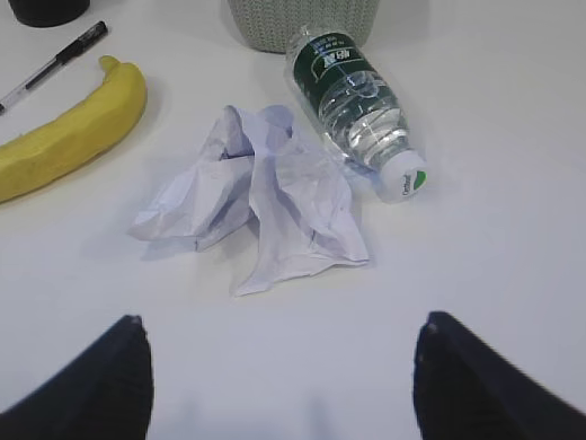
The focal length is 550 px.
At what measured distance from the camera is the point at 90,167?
1.467 feet

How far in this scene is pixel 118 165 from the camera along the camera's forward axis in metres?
0.448

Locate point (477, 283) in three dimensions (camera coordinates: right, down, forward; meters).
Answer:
(0.124, 0.043, 0.375)

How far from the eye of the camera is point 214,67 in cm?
52.4

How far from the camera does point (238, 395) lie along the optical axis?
33.2 centimetres

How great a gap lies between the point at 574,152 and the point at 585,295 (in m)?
0.133

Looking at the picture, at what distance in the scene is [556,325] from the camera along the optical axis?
35.6 centimetres

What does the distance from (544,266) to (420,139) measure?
0.142 meters

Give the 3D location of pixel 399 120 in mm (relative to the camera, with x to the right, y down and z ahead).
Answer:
(80, -75, 414)

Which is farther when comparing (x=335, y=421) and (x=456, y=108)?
(x=456, y=108)

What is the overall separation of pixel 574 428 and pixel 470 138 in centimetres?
41.0

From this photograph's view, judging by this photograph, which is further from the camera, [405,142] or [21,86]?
[21,86]

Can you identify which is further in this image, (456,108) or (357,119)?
(456,108)

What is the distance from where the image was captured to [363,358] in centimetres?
34.5

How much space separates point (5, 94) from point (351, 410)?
0.415 metres

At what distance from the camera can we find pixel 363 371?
1.115 feet

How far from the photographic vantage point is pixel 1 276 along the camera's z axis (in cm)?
38.6

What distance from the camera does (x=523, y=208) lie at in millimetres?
414

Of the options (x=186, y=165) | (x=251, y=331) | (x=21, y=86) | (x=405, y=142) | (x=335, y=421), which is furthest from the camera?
(x=21, y=86)

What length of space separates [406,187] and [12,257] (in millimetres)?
286

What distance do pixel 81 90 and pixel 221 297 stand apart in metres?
0.262

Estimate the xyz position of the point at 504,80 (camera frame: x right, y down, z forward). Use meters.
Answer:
(0.190, -0.125, 0.502)

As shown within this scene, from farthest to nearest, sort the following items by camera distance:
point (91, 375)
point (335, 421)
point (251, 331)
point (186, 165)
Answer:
point (186, 165)
point (251, 331)
point (335, 421)
point (91, 375)
